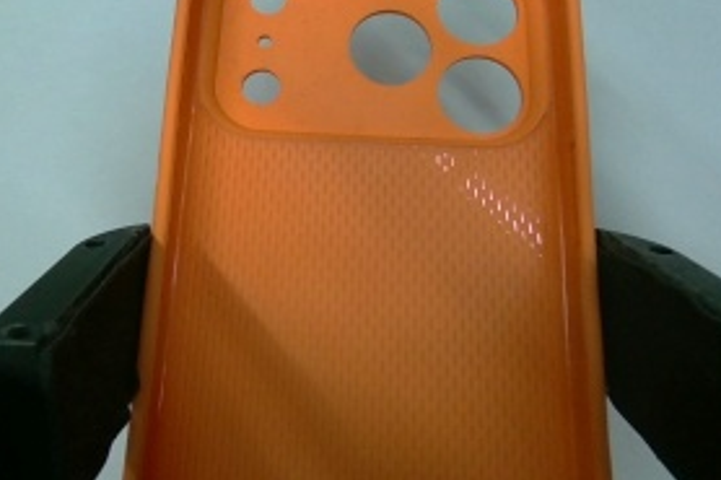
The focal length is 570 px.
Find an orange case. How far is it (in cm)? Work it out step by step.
Location: (369, 364)
Opposite edges: (156, 215), (590, 215)
Span in pixels = 590 − 156 = 434 px
Real span ≈ 6.6 cm
Distance = focal length × real span ÷ span in pixels = 570 × 6.6 ÷ 434 = 8.7 cm
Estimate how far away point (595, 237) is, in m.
0.085
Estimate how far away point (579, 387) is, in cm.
8.2
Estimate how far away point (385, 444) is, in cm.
8.2
